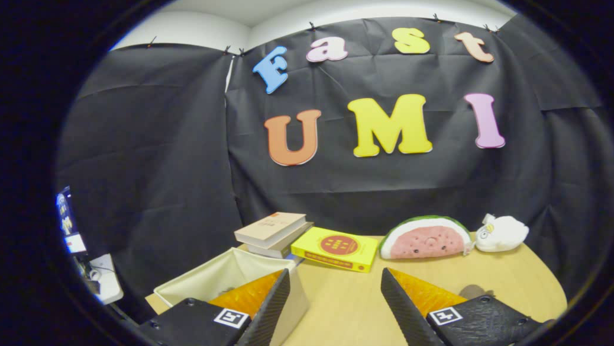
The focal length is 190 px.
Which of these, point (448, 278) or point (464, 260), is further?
point (464, 260)

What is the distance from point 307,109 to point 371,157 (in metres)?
0.44

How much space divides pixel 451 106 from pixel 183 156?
4.619 ft

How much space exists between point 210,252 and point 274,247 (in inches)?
27.23

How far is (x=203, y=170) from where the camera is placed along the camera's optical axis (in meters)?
1.02

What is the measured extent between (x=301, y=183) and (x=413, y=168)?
1.822 ft

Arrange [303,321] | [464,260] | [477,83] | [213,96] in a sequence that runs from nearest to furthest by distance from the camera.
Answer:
[303,321], [464,260], [477,83], [213,96]

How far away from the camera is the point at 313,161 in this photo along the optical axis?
3.120 ft

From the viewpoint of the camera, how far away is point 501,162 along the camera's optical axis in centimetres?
52.0

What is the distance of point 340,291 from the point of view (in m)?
0.40

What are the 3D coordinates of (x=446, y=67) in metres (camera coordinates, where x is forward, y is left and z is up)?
(0.599, -0.640, 0.633)

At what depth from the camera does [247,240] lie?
1.995 ft

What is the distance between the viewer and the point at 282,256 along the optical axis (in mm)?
571

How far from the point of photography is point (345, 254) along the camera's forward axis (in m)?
0.52

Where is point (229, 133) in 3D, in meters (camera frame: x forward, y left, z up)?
(1.139, 0.506, 0.294)

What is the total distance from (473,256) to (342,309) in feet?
1.45

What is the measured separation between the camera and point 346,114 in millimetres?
862

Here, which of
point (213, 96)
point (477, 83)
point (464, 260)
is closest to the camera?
point (464, 260)

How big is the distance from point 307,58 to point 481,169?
113.2 cm

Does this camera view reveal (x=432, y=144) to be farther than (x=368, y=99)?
No

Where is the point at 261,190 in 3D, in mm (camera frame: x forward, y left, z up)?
(1078, 267, -111)

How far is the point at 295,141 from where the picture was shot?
3.276 ft

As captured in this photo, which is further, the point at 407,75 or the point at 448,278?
the point at 407,75
